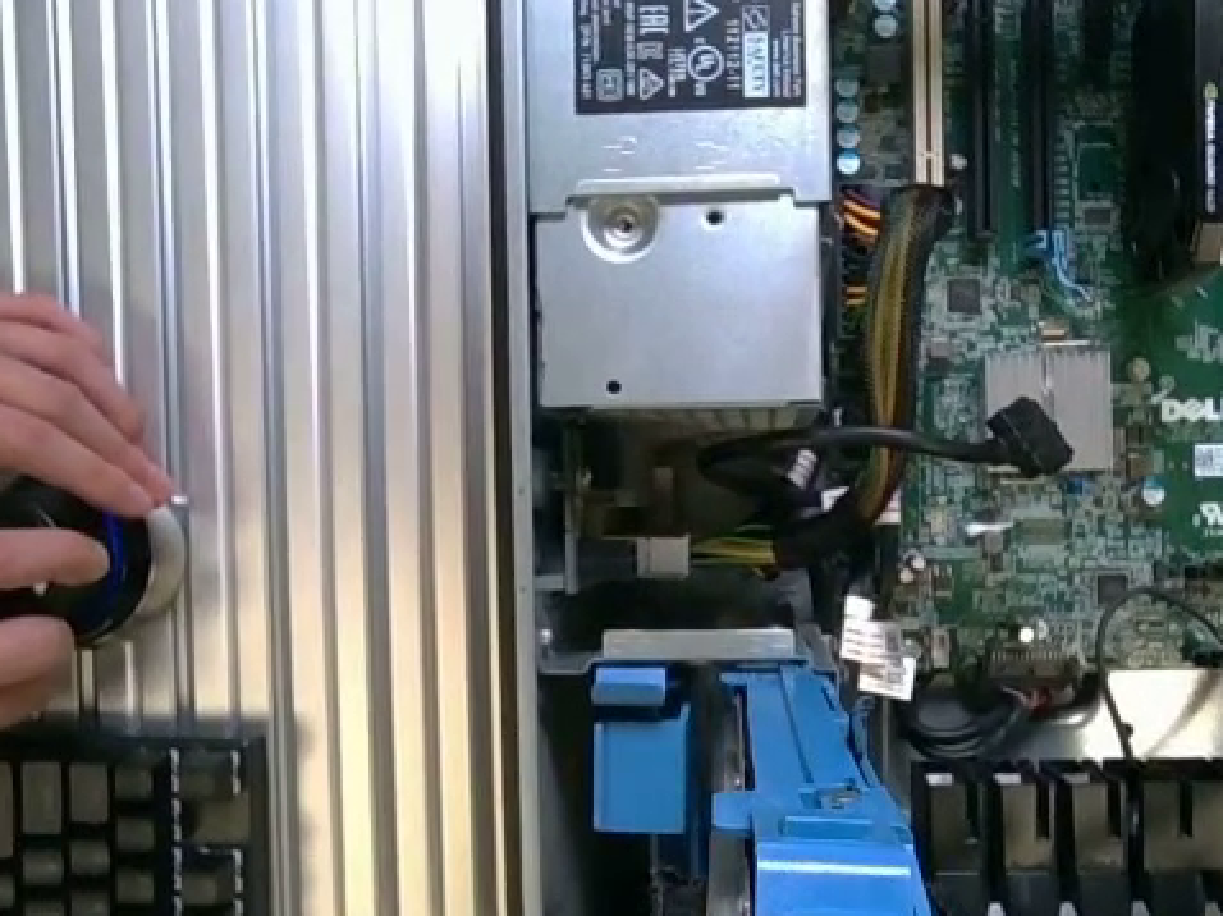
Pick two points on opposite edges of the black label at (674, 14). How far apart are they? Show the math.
Physical span ~ 5.0 cm
Endpoints: (574, 14), (804, 14)
Span in pixels = 804 - 574 = 230 px
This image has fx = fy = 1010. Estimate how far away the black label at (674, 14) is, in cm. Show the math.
Depth = focal length * physical span / span in pixels = 1010 * 5.0 / 230 = 22.0 cm
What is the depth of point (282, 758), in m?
0.406
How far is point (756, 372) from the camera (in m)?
0.222
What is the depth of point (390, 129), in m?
0.398
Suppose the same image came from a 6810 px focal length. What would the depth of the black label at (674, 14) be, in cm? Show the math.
Depth = focal length * physical span / span in pixels = 6810 * 5.0 / 230 = 148.0 cm
